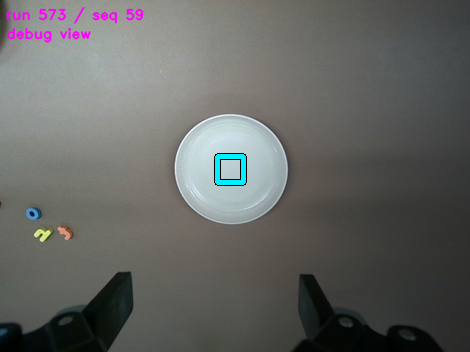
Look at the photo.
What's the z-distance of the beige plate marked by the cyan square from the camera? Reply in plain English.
The depth of the beige plate marked by the cyan square is 51.8cm.
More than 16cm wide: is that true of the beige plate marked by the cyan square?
Yep.
